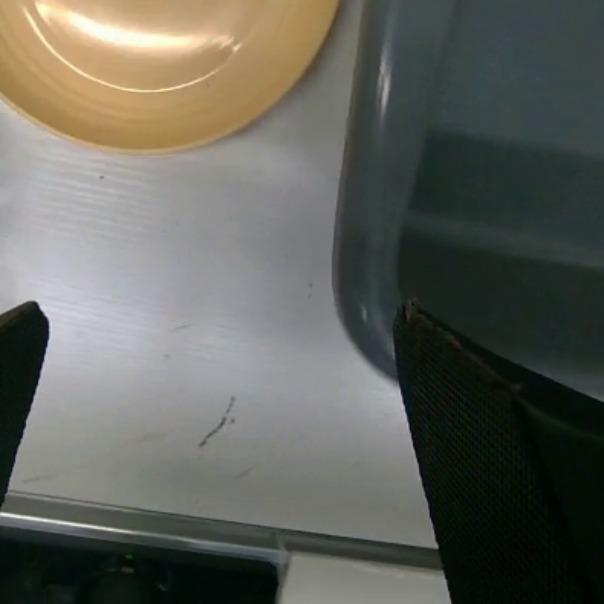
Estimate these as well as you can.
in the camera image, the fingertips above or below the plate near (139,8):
below
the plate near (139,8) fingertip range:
8 inches
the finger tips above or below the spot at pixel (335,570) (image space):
above
